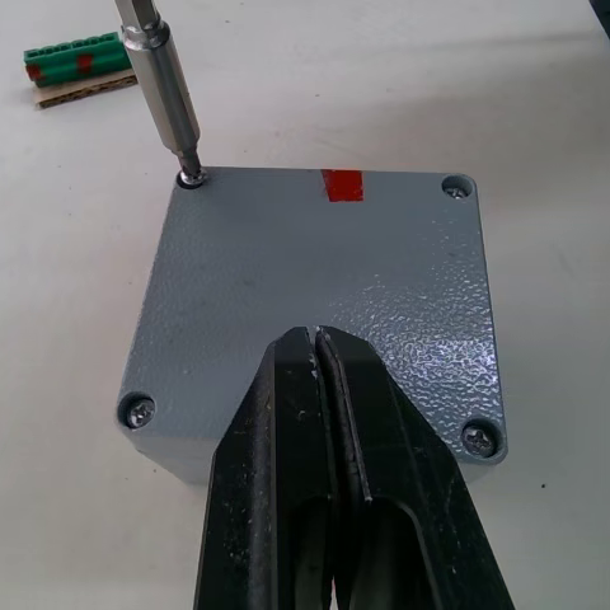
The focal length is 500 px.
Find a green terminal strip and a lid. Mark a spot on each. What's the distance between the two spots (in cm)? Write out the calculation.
Green terminal strip: pixel (78, 56), depth ~ 22.5 cm
Lid: pixel (329, 273), depth ~ 11.2 cm
Difference in the image plane ~ 14.5 cm
Depth difference = 22.5 - 11.2 = 11.3 cm
Straight-line distance = sqrt(difference in the image plane**2 + depth difference**2) = sqrt(14.5**2 + 11.3**2) = 18.4 cm
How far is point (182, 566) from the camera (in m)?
0.135
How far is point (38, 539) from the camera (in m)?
0.138
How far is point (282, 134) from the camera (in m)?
0.215
